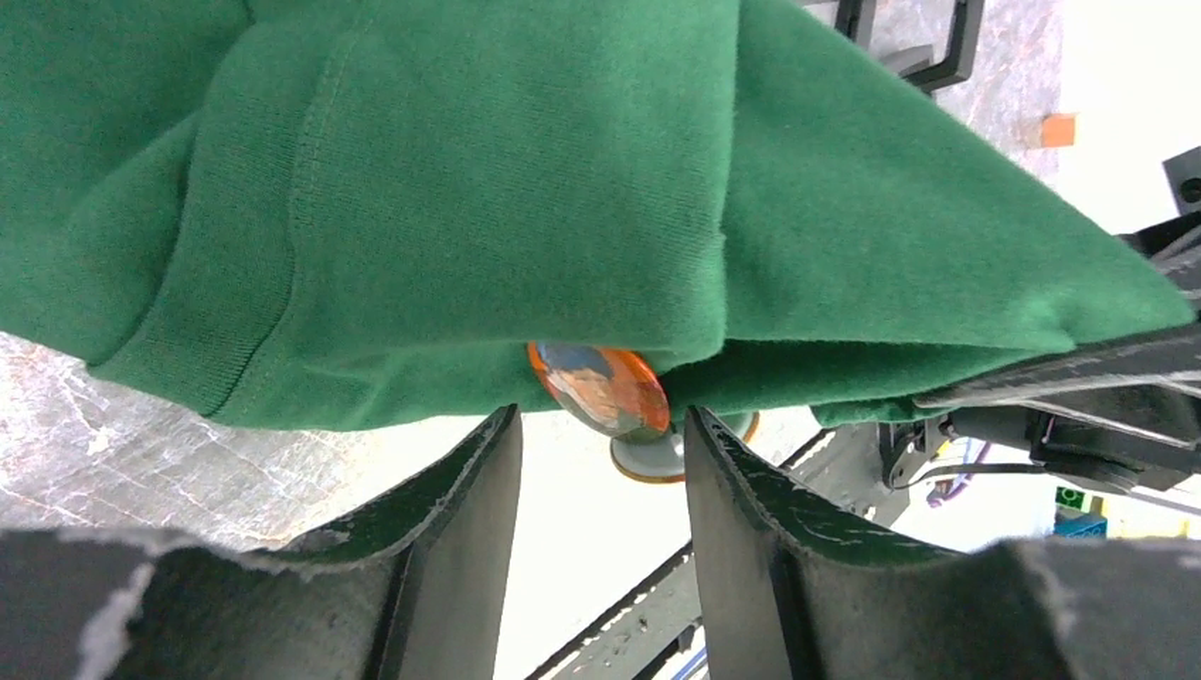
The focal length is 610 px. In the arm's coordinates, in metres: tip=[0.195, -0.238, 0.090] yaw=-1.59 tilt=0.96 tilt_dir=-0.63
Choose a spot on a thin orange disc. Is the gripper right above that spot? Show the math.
Thin orange disc: pixel (602, 383)
Spot straight below the gripper: (602, 418)
Error right in the picture ~ -0.007 m
Error up in the picture ~ 0.011 m
Picture right, in the arm's axes = (cos(yaw), sin(yaw)) = (cos(-1.59), sin(-1.59)) = (-0.019, -1.000)
Picture up, in the arm's axes = (-sin(yaw), cos(yaw)) = (1.000, -0.019)
Move = error right * picture right + error up * picture up = -0.007 * (-0.019, -1.000) + 0.011 * (1.000, -0.019) = (0.011, 0.007) m
New position = tip + move = (0.195, -0.238) + (0.011, 0.007) = (0.206, -0.231) m
Length of the move = sqrt(0.011**2 + 0.007**2) = 0.013 m
Lined up (within 0.02 m)? 0.013 < 0.02, so yes
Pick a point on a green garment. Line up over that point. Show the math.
Green garment: pixel (339, 194)
Spot straight below the gripper: (602, 418)
Error right in the picture ~ -0.055 m
Error up in the picture ~ 0.051 m
Picture right, in the arm's axes = (cos(yaw), sin(yaw)) = (cos(-1.59), sin(-1.59)) = (-0.019, -1.000)
Picture up, in the arm's axes = (-sin(yaw), cos(yaw)) = (1.000, -0.019)
Move = error right * picture right + error up * picture up = -0.055 * (-0.019, -1.000) + 0.051 * (1.000, -0.019) = (0.052, 0.054) m
New position = tip + move = (0.195, -0.238) + (0.052, 0.054) = (0.247, -0.184) m
Length of the move = sqrt(0.052**2 + 0.054**2) = 0.075 m
Lined up to begin with (within 0.02 m)? 0.075 >= 0.02, so no
